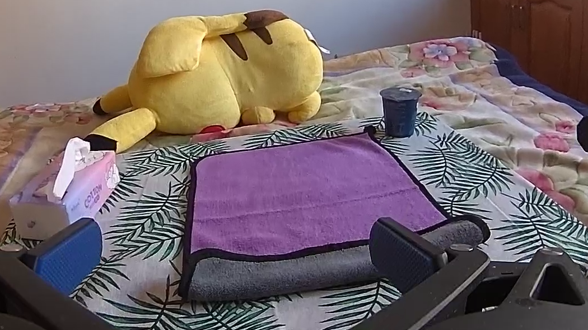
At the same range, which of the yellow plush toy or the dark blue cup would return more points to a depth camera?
the yellow plush toy

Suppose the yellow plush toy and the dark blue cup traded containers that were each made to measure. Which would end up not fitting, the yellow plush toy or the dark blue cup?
the yellow plush toy

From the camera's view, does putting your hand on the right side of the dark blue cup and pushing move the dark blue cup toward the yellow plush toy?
yes

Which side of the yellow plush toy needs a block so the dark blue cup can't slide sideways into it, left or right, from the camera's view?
right

